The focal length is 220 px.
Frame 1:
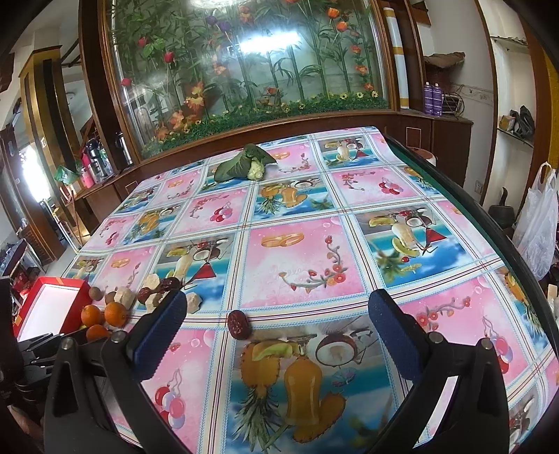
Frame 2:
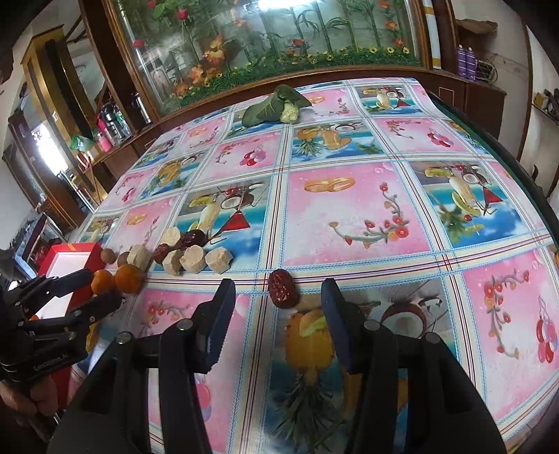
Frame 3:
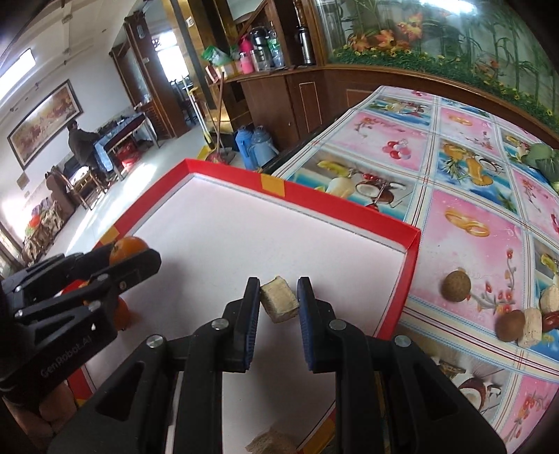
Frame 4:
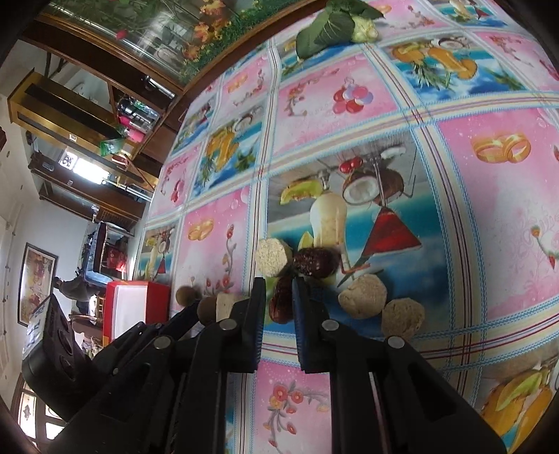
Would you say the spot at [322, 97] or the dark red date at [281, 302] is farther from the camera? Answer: spot at [322, 97]
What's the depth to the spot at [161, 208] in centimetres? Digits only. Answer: 34.2
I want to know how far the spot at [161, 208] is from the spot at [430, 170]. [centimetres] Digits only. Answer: 38.3
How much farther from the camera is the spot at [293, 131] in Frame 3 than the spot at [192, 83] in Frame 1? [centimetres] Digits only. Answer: 34.2
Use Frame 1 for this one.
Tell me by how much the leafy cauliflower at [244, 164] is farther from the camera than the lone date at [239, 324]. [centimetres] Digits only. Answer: 25.4
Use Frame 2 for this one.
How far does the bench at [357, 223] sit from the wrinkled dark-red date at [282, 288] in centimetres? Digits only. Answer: 8.7
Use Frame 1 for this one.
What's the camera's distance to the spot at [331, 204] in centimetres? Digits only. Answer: 31.3
